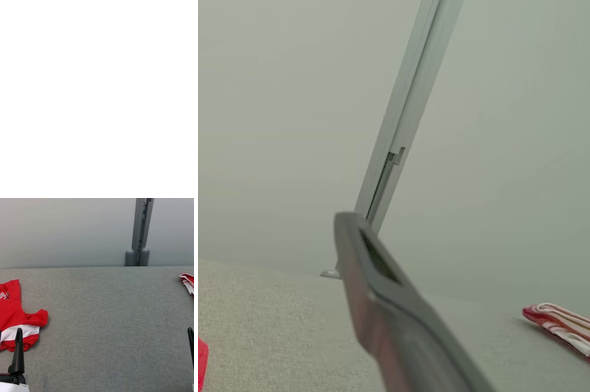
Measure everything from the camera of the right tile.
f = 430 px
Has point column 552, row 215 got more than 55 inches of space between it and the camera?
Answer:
No.
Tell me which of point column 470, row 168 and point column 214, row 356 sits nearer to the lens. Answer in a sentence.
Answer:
From the camera's viewpoint, the closer of point column 470, row 168 and point column 214, row 356 is point column 214, row 356.
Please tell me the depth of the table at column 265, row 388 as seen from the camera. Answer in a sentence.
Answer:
Relative to the camera, the table at column 265, row 388 sits at a depth of 12.2 inches.
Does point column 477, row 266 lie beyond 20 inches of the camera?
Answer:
Yes.
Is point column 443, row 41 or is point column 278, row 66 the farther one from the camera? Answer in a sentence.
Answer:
Of the two, point column 443, row 41 and point column 278, row 66, the farther is point column 443, row 41.
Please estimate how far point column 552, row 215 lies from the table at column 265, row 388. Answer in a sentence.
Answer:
The distance separating point column 552, row 215 and the table at column 265, row 388 is roughly 31.3 inches.
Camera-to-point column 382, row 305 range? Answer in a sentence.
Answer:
Point column 382, row 305 sits 3.2 inches from the camera.
